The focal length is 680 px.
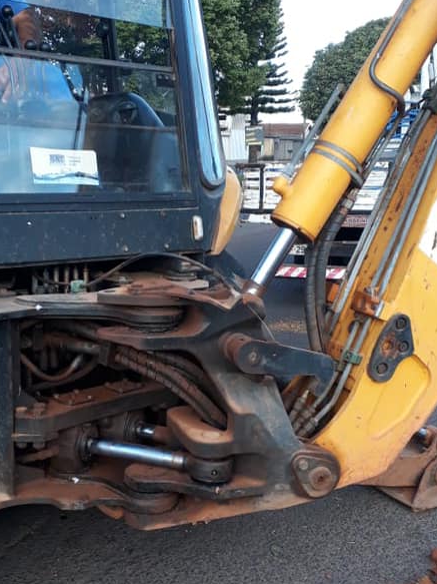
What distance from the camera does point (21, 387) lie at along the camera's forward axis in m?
2.26

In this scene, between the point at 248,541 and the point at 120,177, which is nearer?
the point at 120,177

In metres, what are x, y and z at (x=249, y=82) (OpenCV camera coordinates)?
(0.97, -6.68, 22.43)

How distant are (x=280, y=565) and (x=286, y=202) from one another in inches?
58.6

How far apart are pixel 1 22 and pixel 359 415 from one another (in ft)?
6.08

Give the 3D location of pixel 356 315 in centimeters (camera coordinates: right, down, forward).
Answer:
(54, 9, 272)

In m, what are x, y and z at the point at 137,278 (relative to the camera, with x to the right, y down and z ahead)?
(-0.30, -0.05, 2.52)

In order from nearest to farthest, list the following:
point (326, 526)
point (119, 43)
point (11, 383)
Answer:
1. point (11, 383)
2. point (119, 43)
3. point (326, 526)

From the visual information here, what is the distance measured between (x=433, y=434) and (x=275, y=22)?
21.8 meters

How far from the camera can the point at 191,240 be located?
2596 millimetres

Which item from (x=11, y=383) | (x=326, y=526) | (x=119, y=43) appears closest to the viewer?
(x=11, y=383)

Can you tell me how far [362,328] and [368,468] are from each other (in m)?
0.54

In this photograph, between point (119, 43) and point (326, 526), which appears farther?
point (326, 526)

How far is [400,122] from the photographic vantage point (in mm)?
2930

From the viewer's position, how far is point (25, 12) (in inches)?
91.8

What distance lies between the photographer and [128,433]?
8.16ft

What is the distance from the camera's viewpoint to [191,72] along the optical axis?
8.52 ft

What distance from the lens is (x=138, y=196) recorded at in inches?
95.9

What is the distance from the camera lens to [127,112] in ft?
8.20

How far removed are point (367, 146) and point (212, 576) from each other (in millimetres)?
1820

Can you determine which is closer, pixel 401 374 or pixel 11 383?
pixel 11 383

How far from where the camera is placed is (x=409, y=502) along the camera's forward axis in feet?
10.5

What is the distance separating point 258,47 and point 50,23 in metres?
22.5
